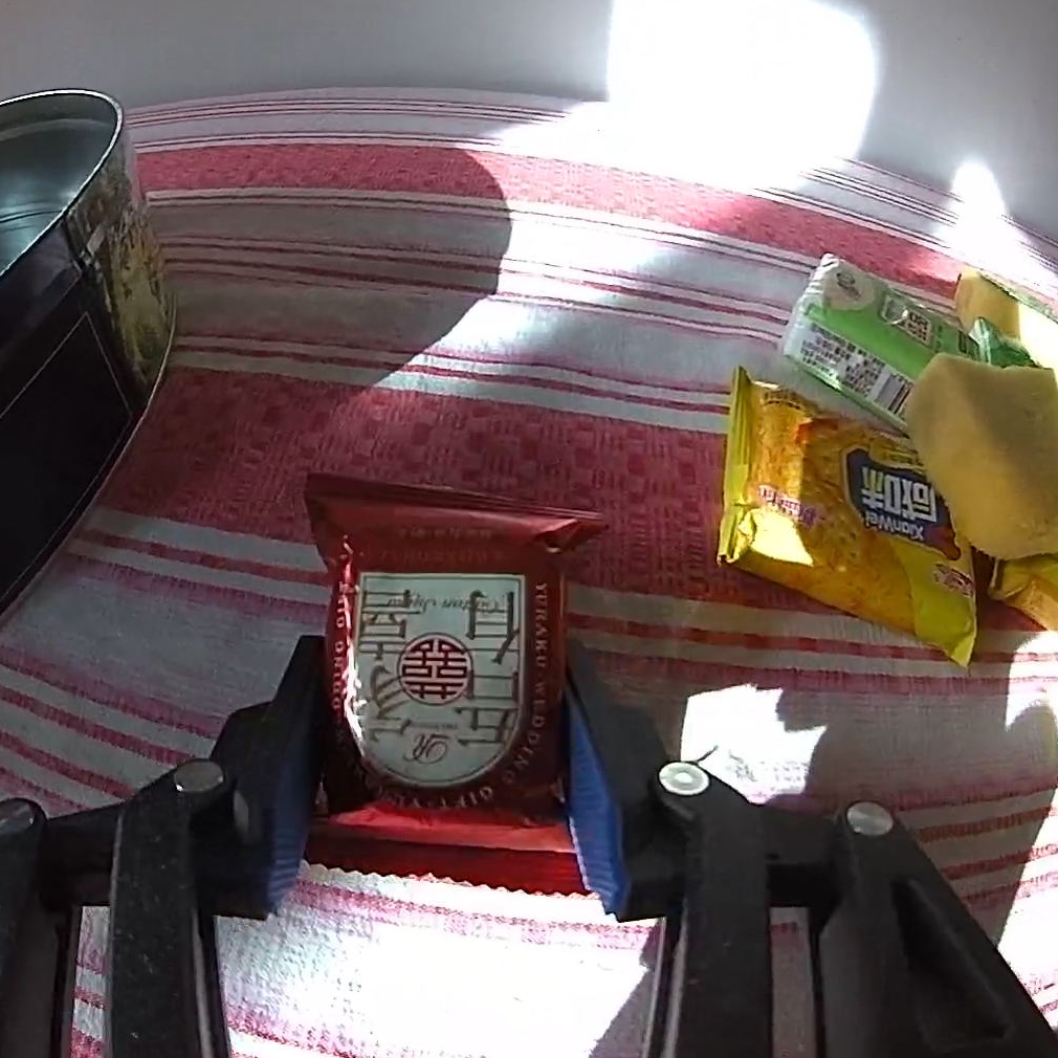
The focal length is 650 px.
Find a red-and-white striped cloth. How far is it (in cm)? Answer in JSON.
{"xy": [460, 290], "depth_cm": 20.6}
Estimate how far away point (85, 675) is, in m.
0.126
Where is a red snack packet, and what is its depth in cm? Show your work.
Position in the image: (448, 659)
Endpoints: (328, 649), (562, 682)
Size in pixels = √((562 - 328)² + (682 - 649)²) = 236 px
True size ≈ 3.8 cm
Depth = focal length · true size / size in pixels = 650 · 3.8 / 236 = 10.5 cm
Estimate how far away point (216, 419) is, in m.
0.172
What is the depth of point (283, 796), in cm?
7.8
